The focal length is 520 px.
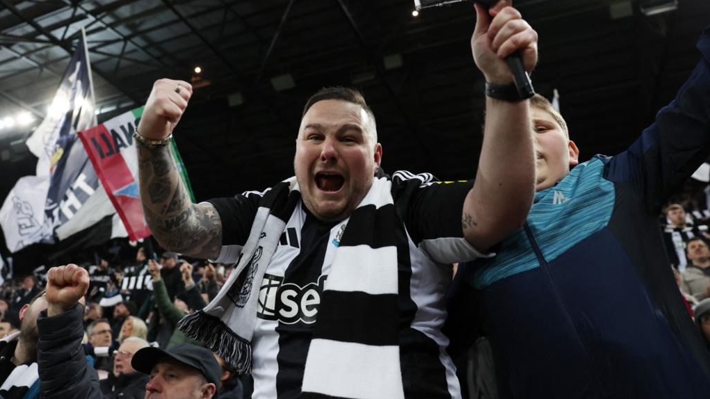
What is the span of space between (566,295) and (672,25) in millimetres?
9249

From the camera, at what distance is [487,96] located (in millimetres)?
1224

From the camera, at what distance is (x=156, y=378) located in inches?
109

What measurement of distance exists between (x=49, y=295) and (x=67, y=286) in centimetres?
10

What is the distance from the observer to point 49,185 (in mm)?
5510

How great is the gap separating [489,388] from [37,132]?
590 cm

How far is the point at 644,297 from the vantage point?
1.29 meters

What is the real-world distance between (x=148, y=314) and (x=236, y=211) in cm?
557

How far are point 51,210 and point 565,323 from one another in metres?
5.43

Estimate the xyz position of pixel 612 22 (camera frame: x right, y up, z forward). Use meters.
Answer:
(4.30, 2.96, 8.72)

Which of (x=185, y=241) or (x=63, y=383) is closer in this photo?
(x=185, y=241)

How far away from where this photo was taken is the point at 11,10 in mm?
8645

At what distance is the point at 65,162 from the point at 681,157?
19.0 ft

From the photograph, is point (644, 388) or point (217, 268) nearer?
point (644, 388)

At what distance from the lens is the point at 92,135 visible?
188 inches

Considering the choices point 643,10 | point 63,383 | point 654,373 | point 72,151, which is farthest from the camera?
point 643,10

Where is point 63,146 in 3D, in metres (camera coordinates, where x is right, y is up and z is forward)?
(-3.19, 0.58, 5.72)

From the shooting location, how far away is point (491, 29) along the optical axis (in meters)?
1.17

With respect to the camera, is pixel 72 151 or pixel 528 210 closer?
pixel 528 210

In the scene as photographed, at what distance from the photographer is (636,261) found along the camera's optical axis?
1347 mm

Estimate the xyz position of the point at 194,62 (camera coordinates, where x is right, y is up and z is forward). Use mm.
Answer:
(-3038, 2585, 9865)

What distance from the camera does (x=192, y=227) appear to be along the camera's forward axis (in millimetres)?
1517

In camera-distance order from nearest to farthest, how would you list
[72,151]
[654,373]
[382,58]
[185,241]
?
[654,373], [185,241], [72,151], [382,58]
